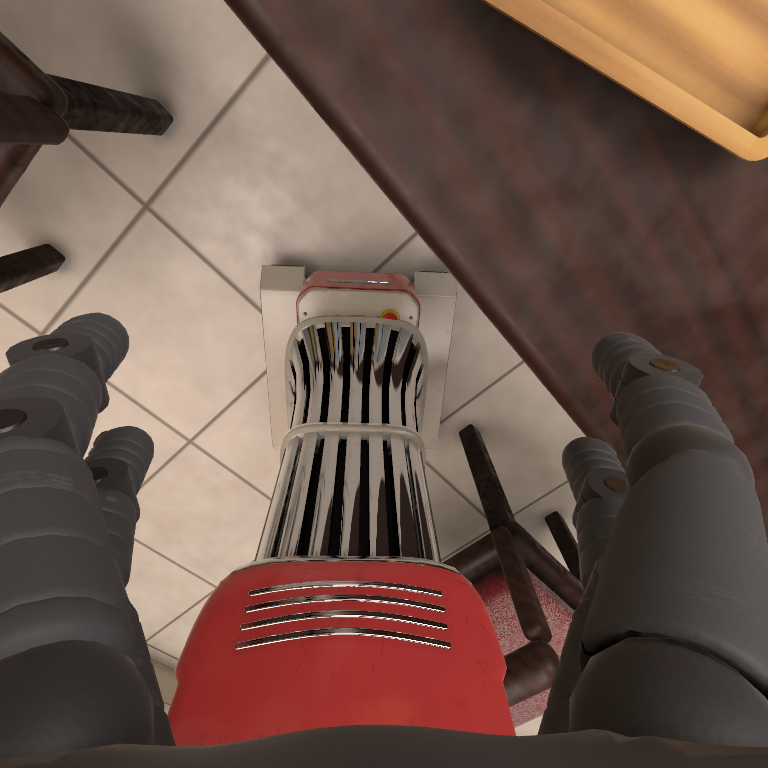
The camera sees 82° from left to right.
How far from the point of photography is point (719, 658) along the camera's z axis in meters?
0.05

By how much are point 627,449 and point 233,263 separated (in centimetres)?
120.6

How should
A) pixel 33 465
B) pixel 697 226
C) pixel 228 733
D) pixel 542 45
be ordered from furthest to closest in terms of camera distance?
pixel 697 226 > pixel 228 733 > pixel 542 45 > pixel 33 465

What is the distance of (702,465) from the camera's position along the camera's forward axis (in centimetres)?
6.8

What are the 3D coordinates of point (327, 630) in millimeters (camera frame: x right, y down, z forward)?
(-54, 234, 418)

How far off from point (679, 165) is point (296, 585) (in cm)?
53.3

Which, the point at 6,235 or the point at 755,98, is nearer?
the point at 755,98

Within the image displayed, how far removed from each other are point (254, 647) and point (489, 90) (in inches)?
20.63

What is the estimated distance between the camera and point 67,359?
3.66 inches

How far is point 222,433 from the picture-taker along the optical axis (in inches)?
55.44

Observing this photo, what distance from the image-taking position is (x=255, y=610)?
448 mm

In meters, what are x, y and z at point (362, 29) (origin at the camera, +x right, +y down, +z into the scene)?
(-0.016, -0.260, 0.323)

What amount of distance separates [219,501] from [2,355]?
76.5 centimetres

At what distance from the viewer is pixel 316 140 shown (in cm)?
103.5

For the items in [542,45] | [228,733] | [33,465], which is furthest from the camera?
[228,733]

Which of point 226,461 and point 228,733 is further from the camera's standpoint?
point 226,461

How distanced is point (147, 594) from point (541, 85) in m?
2.06

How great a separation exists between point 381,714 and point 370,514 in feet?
0.81

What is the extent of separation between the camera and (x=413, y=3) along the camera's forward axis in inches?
12.48

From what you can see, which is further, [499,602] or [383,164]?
[499,602]

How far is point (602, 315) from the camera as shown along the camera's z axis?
17.09 inches

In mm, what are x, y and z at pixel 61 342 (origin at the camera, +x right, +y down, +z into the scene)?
(-72, -9, 98)

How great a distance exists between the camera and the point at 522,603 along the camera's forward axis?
0.82 m
